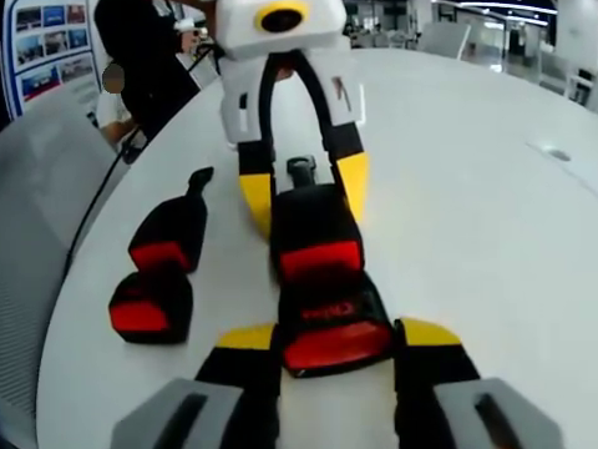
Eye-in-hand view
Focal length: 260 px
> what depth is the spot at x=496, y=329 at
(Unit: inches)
4.1
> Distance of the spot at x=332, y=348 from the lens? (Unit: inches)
3.9
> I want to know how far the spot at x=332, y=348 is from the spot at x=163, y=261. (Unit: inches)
4.8
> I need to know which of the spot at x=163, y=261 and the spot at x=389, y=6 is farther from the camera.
spot at x=389, y=6
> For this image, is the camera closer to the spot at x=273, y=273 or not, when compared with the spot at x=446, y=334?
No
